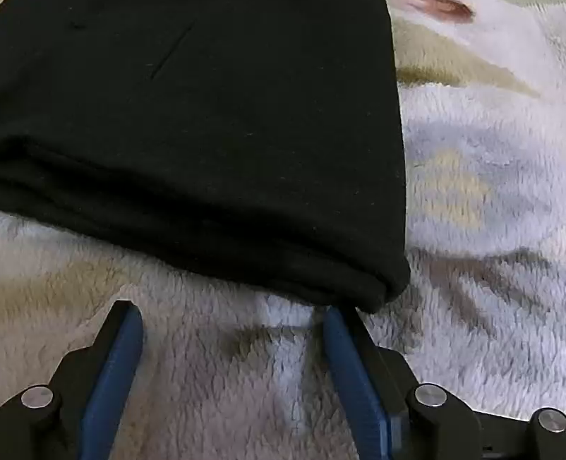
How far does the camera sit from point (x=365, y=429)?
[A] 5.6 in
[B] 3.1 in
[B]
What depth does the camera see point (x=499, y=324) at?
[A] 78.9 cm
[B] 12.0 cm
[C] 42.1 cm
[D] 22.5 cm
[B]
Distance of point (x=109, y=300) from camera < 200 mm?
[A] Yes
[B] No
[A]
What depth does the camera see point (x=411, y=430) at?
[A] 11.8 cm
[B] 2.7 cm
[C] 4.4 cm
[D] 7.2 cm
[D]
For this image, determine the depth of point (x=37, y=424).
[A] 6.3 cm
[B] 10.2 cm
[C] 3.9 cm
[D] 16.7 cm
[A]
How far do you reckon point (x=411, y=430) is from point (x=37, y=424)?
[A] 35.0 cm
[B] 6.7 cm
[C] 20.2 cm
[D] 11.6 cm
[B]
